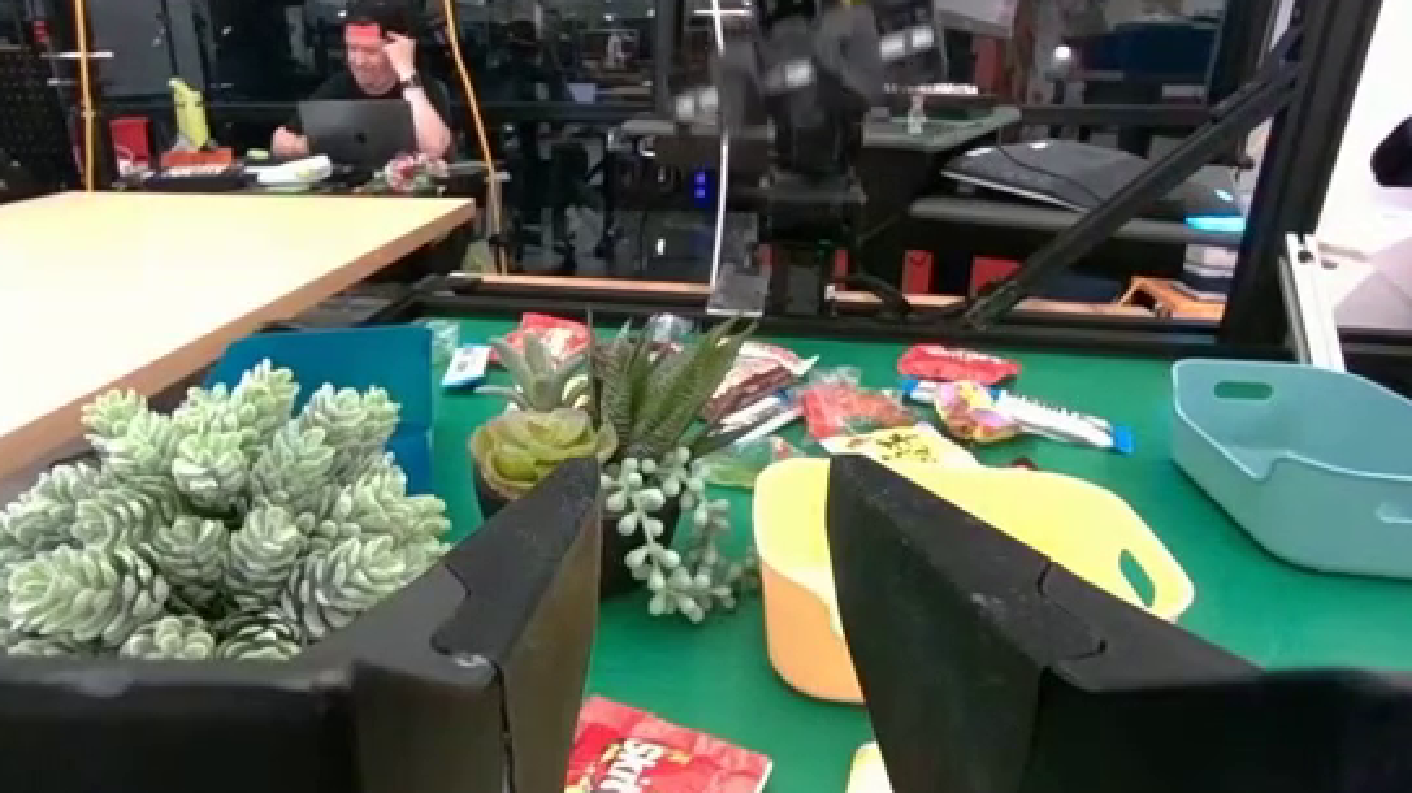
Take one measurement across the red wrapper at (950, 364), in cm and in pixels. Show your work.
Real size: about 8.6 cm
Opposite edges: (901, 358), (1017, 373)
Size in pixels = sqrt((1017 - 901)^2 + (373 - 358)^2) = 117 px
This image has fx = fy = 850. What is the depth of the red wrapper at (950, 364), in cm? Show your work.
Depth = focal length * real size / size in pixels = 850 * 8.6 / 117 = 62.5 cm
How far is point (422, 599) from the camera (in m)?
0.068
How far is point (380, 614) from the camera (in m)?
0.065
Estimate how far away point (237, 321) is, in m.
0.742
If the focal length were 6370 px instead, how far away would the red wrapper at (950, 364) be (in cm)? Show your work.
Depth = focal length * real size / size in pixels = 6370 * 8.6 / 117 = 468.2 cm
